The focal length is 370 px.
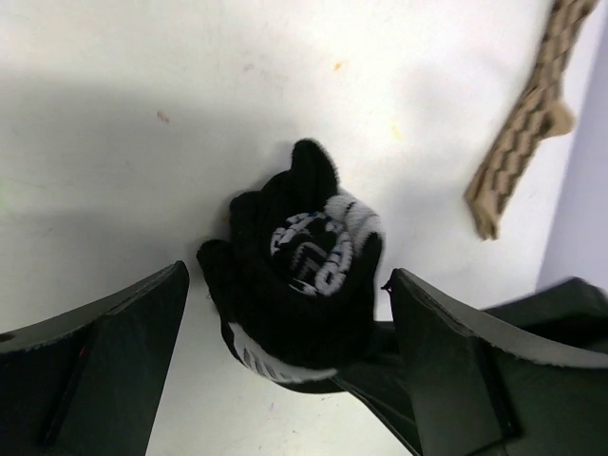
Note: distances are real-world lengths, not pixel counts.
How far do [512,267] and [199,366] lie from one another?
1.449 ft

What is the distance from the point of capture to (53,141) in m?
0.133

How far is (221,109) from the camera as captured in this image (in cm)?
17.3

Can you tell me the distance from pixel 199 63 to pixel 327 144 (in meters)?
0.087

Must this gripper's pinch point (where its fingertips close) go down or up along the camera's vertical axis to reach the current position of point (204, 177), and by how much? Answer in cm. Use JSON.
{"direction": "up", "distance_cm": 4.3}

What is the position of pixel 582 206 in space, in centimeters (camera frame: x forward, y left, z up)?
(56.9, -43.4, 3.7)

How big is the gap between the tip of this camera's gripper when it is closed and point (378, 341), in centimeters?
5.9

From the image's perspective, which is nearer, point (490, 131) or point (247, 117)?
point (247, 117)

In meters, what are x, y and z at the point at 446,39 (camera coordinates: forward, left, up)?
(0.275, -0.107, 0.143)

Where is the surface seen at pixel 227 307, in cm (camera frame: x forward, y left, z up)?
(14.9, 3.0, -3.1)

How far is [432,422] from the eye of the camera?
103mm

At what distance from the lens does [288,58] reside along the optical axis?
0.190 metres

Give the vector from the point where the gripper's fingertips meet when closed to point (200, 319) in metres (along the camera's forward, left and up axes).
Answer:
(0.042, 0.047, -0.028)

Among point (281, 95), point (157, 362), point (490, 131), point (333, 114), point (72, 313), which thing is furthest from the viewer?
point (490, 131)

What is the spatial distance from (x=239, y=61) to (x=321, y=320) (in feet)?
0.404

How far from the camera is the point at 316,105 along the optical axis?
20.9cm

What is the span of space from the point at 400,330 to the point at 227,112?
0.123 metres

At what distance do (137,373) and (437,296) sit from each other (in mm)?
90

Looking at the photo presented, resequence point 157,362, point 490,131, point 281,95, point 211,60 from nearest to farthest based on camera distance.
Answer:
point 157,362 → point 211,60 → point 281,95 → point 490,131

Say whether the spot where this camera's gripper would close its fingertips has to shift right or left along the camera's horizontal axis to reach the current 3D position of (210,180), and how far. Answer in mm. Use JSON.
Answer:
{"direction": "left", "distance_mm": 38}

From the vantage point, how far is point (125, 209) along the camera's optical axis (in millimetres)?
155

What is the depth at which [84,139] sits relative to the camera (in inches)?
5.47

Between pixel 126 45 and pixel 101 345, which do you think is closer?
pixel 101 345

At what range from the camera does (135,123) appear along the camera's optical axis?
5.89 inches

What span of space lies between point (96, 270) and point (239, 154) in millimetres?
83

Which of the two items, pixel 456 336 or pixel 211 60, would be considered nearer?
pixel 456 336

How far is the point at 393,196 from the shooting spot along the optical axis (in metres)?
0.277
